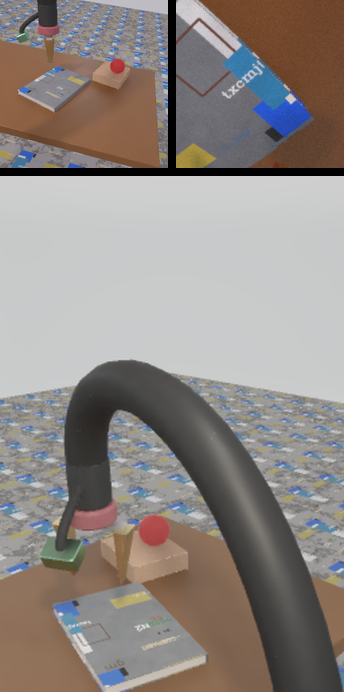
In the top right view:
1. How far away from the viewer does the surface at (191, 10) sit?
1: 86 mm 2: 234 mm 3: 52 mm 4: 142 mm
4
2. Is the surface at (291, 73) at less than 300 mm from the camera?
1: No 2: Yes
2
3. Which of the surface at (321, 162) and the surface at (226, 22) is at the greater distance from the camera?
1: the surface at (321, 162) 2: the surface at (226, 22)
1
